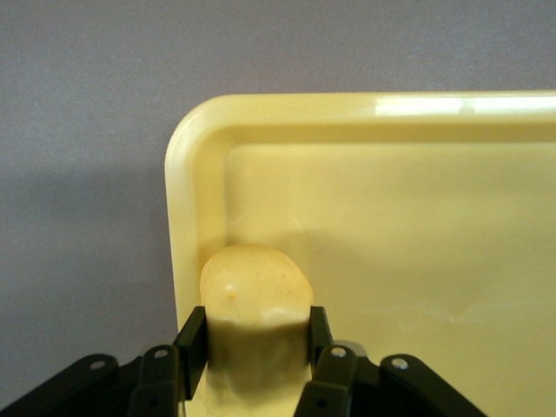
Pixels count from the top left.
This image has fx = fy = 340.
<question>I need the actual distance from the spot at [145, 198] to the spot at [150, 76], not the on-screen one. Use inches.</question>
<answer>2.9 in</answer>
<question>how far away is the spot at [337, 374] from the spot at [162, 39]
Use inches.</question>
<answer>7.6 in</answer>
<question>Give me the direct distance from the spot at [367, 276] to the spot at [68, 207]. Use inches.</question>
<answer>7.8 in</answer>
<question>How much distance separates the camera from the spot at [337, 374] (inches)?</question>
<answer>4.0 in</answer>
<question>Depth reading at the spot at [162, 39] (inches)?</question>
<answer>7.5 in</answer>
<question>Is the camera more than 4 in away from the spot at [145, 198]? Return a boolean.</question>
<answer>true</answer>
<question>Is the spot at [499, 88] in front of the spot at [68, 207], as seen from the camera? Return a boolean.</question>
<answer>true</answer>
